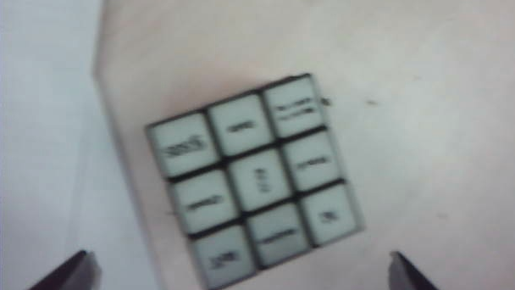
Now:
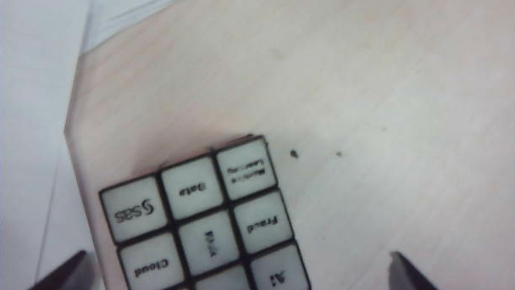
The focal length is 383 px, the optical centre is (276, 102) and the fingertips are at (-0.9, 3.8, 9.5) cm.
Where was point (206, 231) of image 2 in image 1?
[256, 168]
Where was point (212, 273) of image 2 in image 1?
[264, 210]
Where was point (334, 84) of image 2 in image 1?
[365, 32]
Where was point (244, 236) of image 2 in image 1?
[294, 174]
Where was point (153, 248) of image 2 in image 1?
[205, 184]
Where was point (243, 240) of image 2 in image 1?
[293, 178]
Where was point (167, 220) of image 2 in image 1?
[217, 156]
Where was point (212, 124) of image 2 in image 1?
[244, 70]
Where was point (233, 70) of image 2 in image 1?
[263, 15]
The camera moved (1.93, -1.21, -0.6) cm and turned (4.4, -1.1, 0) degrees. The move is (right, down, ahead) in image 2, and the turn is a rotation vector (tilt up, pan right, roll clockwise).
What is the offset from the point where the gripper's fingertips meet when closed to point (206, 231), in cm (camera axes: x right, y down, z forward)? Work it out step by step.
Match in image 1: (256, 168)
Lens distortion: small
Corrected for the turn = (256, 168) rotated by (-4.4, 1.1, 0) degrees = (263, 199)
Parallax in x = 263 − 206 = 57 px
Pixels from centre = 263 − 276 = -13 px
Depth = (focal length × move right − pixels from centre × move ahead) ÷ parallax = (383 × 1.93 − (-13) × (-0.6)) ÷ 57 = (739.19 − 7.8) ÷ 57 = 731.39 ÷ 57 = 12.8 cm
Right of the camera = (x − centre x) × depth ÷ focal length = (206 − 276) × 12.8 ÷ 383 = -2.3 cm
Down from the camera = (y − centre y) × depth ÷ focal length = (231 − 102) × 12.8 ÷ 383 = 4.3 cm
From the fingertips = (right, down, depth) − fingertips = (-2.3, 4.3, 12.8) − (-0.9, 3.8, 9.5) = (-1.4, 0.5, 3.3) cm
Would closing now pinch that exact spot? no
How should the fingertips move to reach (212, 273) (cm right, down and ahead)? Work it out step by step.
Match in image 1: (264, 210)
Lens distortion: small
Corrected for the turn = (264, 210) rotated by (-4.4, 1.1, 0) degrees = (271, 242)
Parallax in x = 271 − 212 = 59 px
Pixels from centre = 271 − 276 = -5 px
Depth = (focal length × move right − pixels from centre × move ahead) ÷ parallax = (383 × 1.93 − (-5) × (-0.6)) ÷ 59 = (739.19 − 3) ÷ 59 = 736.19 ÷ 59 = 12.5 cm
Right of the camera = (x − centre x) × depth ÷ focal length = (212 − 276) × 12.5 ÷ 383 = -2.1 cm
Down from the camera = (y − centre y) × depth ÷ focal length = (273 − 102) × 12.5 ÷ 383 = 5.6 cm
From the fingertips = (right, down, depth) − fingertips = (-2.1, 5.6, 12.5) − (-0.9, 3.8, 9.5) = (-1.2, 1.8, 3.0) cm
Would closing now pinch that exact spot? no
